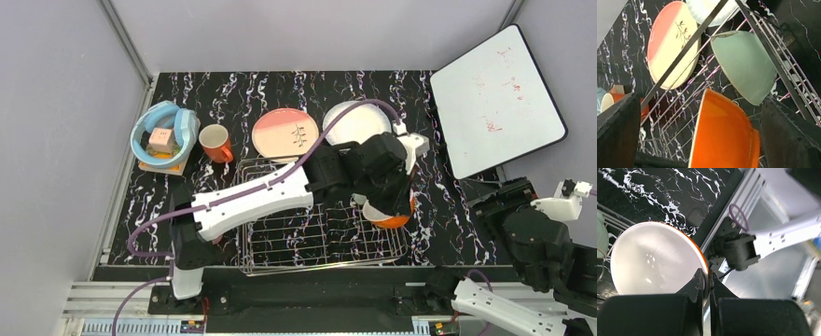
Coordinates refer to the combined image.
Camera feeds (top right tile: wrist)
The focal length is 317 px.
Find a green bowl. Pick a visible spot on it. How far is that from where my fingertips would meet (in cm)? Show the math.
Where the fingertips would meet: at (697, 104), depth ≈ 14.9 cm
Green bowl: at (745, 64), depth ≈ 41.0 cm
Forward = object depth - fingertip depth = 41.0 - 14.9 = 26.1 cm
Right of the fingertips ≈ 5.9 cm
Down from the fingertips ≈ -1.8 cm
Total distance = sqrt(forward^2 + right^2 + down^2) = sqrt(26.1^2 + 5.9^2 + (-1.8)^2) = 26.8 cm
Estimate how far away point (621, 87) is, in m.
0.848
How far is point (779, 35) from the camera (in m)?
0.517
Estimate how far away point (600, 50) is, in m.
1.123
